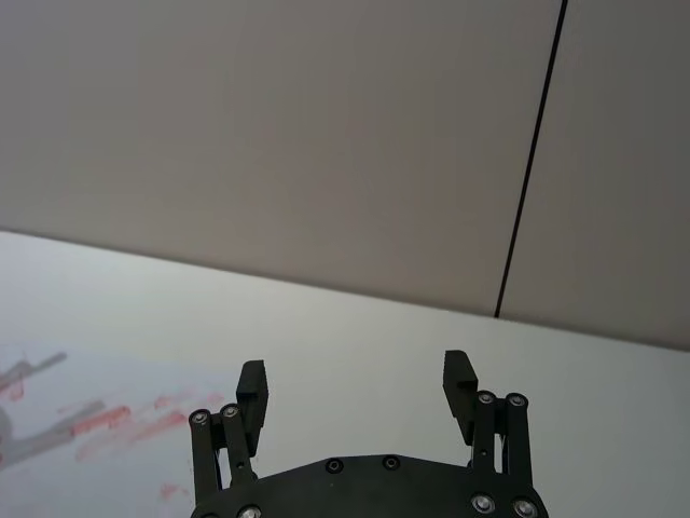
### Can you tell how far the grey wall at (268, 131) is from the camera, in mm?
Approximately 481 mm.

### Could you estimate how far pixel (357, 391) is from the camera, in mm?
Approximately 380 mm.

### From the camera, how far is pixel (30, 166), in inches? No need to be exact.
Approximately 23 in.

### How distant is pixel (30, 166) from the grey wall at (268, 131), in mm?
Approximately 368 mm.

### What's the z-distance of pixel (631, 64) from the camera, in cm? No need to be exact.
Approximately 37 cm.

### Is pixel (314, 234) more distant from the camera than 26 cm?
Yes.

